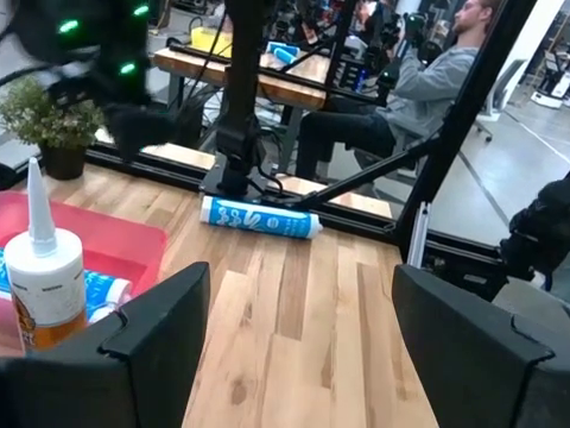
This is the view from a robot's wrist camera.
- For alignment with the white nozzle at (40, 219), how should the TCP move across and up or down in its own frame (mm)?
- 165 mm to the left and 32 mm down
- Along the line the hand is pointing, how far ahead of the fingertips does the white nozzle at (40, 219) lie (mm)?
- roughly 140 mm
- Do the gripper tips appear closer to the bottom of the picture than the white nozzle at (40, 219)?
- yes
